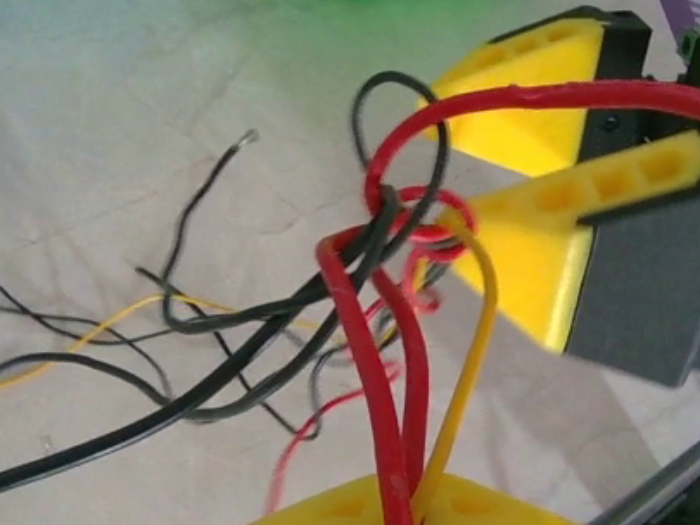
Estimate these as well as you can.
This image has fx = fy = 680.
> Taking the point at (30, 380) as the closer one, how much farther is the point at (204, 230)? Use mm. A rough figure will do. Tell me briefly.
52 mm.
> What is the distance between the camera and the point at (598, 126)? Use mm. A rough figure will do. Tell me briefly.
The depth is 218 mm.
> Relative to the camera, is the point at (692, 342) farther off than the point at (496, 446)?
Nope
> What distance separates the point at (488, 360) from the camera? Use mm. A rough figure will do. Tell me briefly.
Looks like 421 mm.
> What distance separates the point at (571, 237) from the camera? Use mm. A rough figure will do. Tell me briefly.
I'd say 135 mm.
